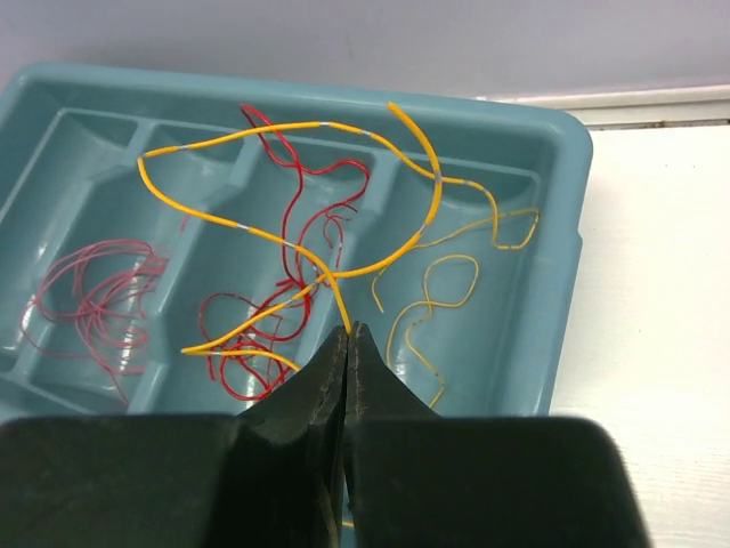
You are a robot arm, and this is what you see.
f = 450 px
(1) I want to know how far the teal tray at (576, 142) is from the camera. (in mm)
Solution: 270 millimeters
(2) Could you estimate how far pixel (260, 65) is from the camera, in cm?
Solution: 41.1 centimeters
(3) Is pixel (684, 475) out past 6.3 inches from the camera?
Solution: Yes
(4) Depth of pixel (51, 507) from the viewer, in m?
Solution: 0.030 meters
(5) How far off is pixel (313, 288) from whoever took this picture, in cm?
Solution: 36.8 centimeters
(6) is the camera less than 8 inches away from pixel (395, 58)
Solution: No
